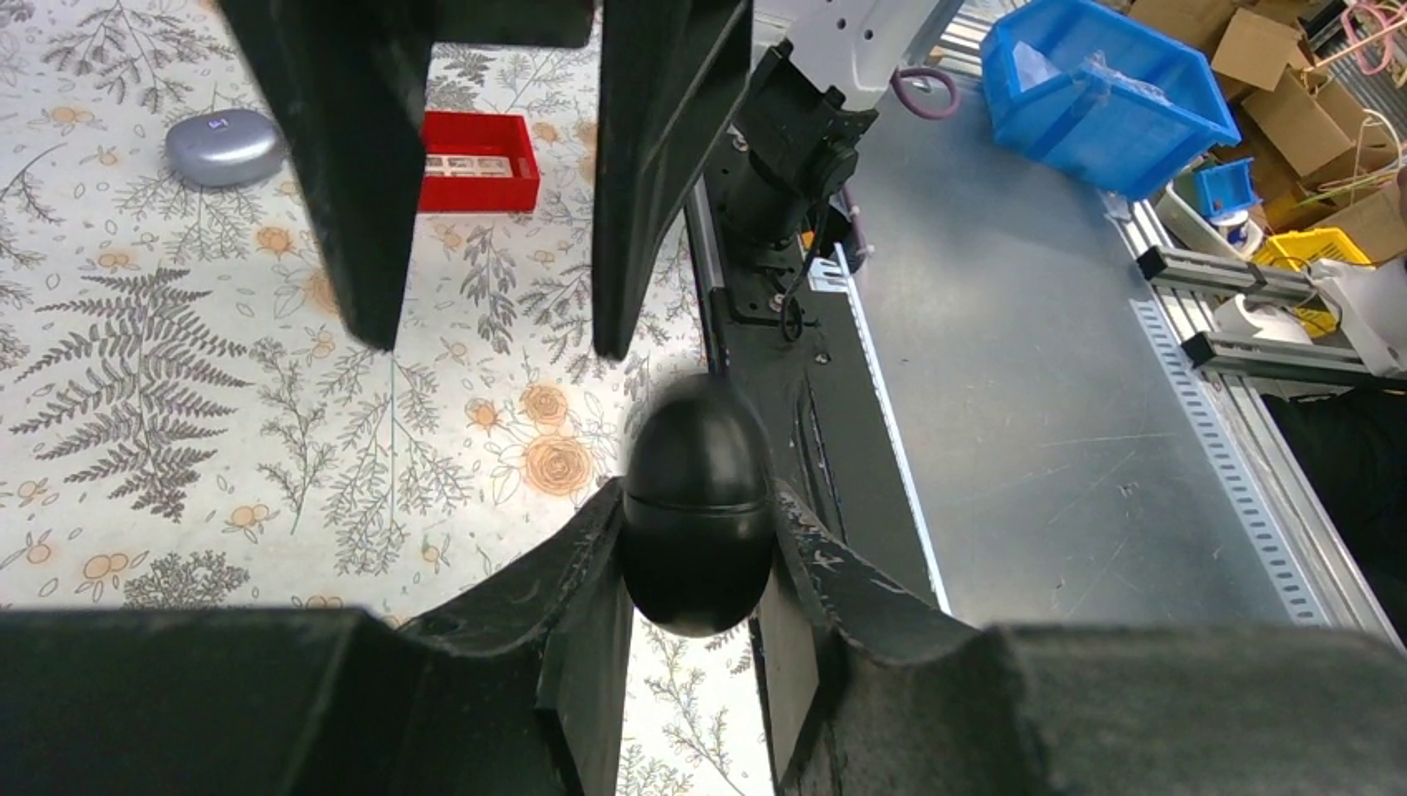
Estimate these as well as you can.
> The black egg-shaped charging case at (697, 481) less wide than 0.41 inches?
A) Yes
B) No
B
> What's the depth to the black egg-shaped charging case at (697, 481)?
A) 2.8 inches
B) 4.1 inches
B
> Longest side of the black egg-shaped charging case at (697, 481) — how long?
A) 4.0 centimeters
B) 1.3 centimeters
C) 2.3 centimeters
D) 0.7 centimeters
A
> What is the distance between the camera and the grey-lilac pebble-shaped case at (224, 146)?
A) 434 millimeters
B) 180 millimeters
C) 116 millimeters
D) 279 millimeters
A
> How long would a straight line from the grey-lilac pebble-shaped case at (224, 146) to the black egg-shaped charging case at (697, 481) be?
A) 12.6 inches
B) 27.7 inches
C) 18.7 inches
C
